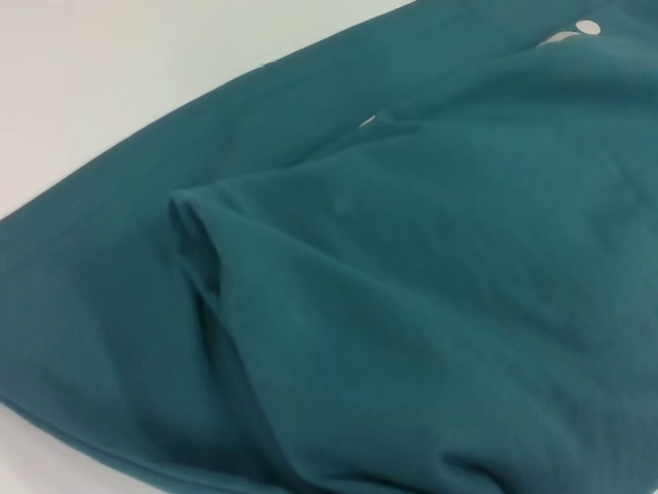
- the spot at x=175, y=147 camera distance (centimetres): 29.0
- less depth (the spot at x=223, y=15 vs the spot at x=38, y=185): spot at x=38, y=185
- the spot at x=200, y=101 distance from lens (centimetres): 30.4
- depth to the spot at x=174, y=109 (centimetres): 29.8
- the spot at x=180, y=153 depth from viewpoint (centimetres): 28.9
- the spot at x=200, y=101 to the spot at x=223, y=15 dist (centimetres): 6.1
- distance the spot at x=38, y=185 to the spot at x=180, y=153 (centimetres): 6.1
